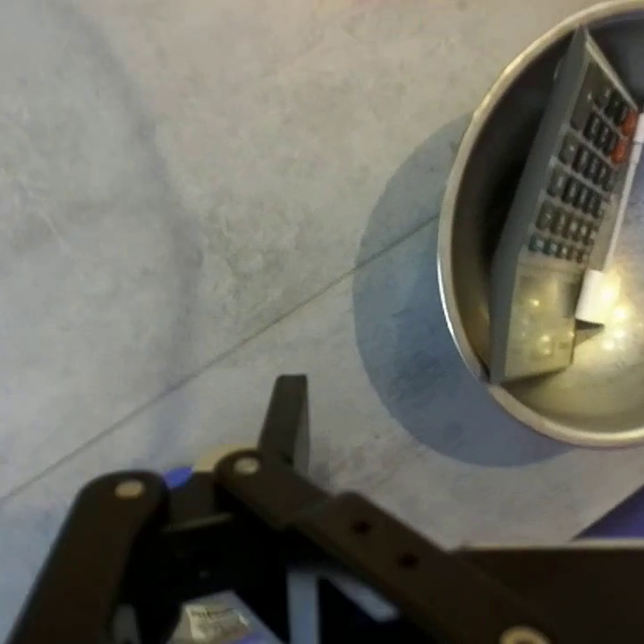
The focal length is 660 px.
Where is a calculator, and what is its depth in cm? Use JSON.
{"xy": [565, 211], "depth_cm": 30.8}
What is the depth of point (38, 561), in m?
0.327
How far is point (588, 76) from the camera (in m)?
0.275
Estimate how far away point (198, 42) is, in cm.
29.5
